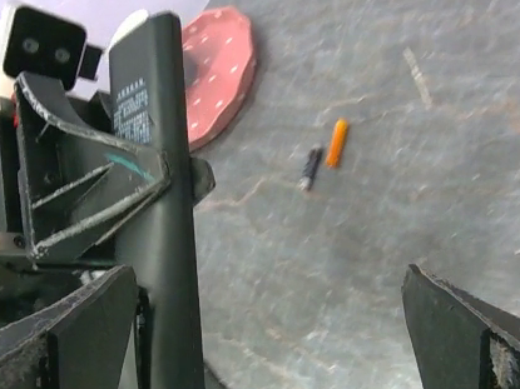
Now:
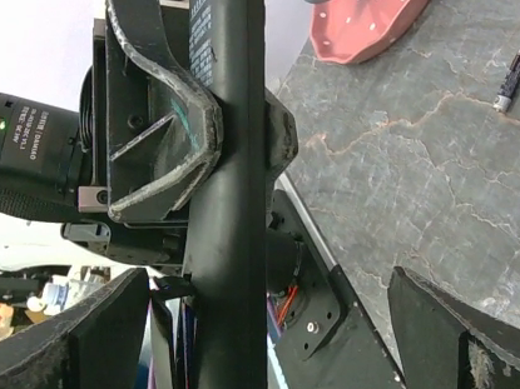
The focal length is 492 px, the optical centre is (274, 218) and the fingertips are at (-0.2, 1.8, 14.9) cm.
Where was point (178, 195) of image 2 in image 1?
[109, 228]
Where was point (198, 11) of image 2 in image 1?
[129, 94]
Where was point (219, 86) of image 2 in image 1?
[157, 142]
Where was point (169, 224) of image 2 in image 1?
[76, 266]
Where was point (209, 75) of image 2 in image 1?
[147, 135]
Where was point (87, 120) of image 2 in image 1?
out of view
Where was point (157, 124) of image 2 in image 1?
[92, 173]
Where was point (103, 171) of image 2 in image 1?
[15, 221]
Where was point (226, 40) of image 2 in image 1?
[159, 112]
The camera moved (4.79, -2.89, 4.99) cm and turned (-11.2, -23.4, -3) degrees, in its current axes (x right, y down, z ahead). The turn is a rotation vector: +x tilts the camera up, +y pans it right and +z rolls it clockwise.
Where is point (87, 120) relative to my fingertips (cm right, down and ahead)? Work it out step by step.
In image 1: out of view, so can't triangulate
Depth by eye ≈ 25.0 cm
Right of the camera = (x - centre x) · depth / focal length = (87 - 274) · 25.0 / 492 = -9.5 cm
Down from the camera = (y - centre y) · depth / focal length = (120 - 218) · 25.0 / 492 = -5.0 cm
Offset = (right, down, depth) - fingertips = (-9.5, -5.0, 25.0) - (-0.2, 1.8, 14.9) = (-9.3, -6.8, 10.1) cm
Between the fingers? no
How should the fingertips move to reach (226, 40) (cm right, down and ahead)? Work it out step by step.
In image 1: (159, 112)
Lens distortion: small
With the camera's turn undone = (159, 112) rotated by (11.2, 23.4, 3) degrees = (371, 5)
Parallax in x = 371 - 226 = 145 px
Pixels from centre = 371 - 274 = 97 px
Depth = (focal length · move right - pixels from centre · move ahead) / parallax = (492 · 4.79 - 97 · 4.99) / 145 = (2356.68 - 484.03) / 145 = 1872.65 / 145 = 12.9 cm
Right of the camera = (x - centre x) · depth / focal length = (226 - 274) · 12.9 / 492 = -1.3 cm
Down from the camera = (y - centre y) · depth / focal length = (40 - 218) · 12.9 / 492 = -4.7 cm
Offset = (right, down, depth) - fingertips = (-1.3, -4.7, 12.9) - (-0.2, 1.8, 14.9) = (-1.1, -6.5, -2.0) cm
Between the fingers? no
